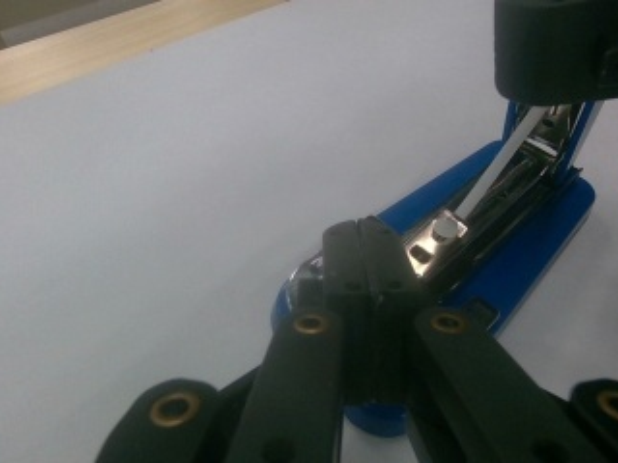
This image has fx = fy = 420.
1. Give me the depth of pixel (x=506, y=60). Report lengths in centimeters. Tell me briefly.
Looking through the camera, pixel (x=506, y=60) is about 8 centimeters away.
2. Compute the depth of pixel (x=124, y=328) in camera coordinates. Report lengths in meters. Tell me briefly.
Relative to the camera, pixel (x=124, y=328) sits at a depth of 0.13 meters.
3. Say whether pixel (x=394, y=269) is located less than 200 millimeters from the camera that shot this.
Yes.
